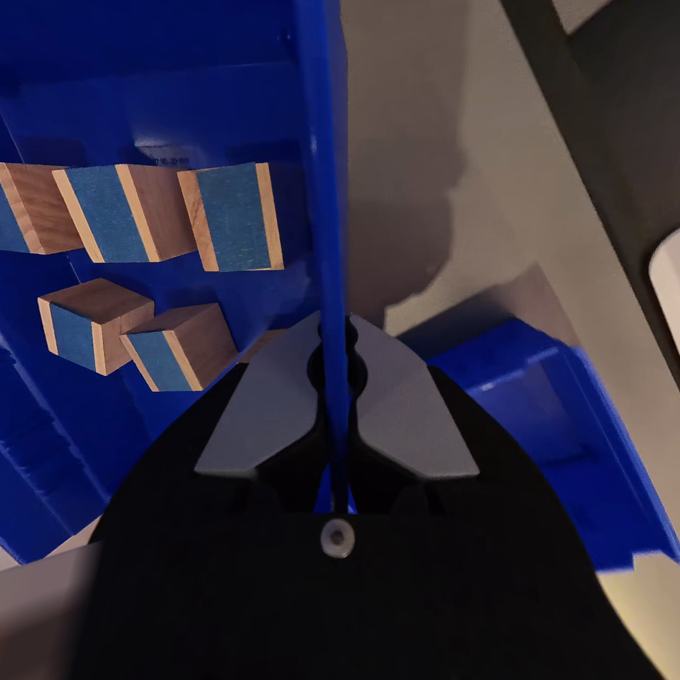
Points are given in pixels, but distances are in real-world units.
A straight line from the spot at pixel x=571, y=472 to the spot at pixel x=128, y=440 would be 43.4 centimetres long.
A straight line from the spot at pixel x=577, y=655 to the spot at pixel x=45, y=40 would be 23.1 centimetres long.
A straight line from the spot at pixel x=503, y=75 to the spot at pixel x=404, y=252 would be 14.1 centimetres long.
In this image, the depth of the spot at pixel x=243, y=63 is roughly 12.2 centimetres.
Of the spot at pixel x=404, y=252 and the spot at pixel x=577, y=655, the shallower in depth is the spot at pixel x=577, y=655.
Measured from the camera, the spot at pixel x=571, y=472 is 31.0 centimetres away.
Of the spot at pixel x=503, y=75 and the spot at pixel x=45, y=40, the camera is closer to the spot at pixel x=45, y=40.
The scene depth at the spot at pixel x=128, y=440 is 23.0 centimetres.
